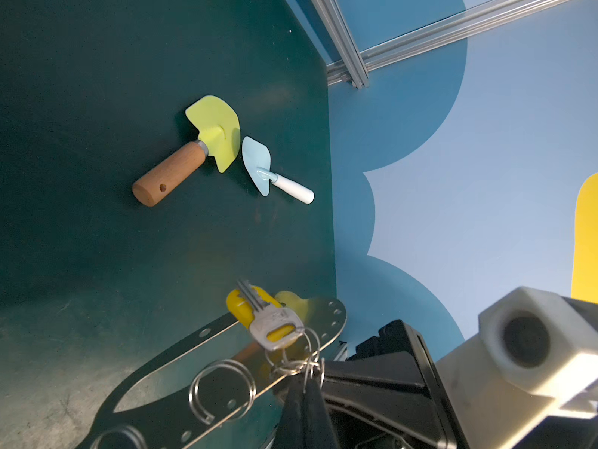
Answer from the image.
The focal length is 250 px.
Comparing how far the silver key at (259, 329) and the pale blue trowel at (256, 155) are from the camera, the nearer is the silver key.
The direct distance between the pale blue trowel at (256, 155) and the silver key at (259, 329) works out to 301 mm.
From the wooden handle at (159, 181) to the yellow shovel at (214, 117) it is 115 mm.
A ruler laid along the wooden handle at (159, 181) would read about 78 mm.
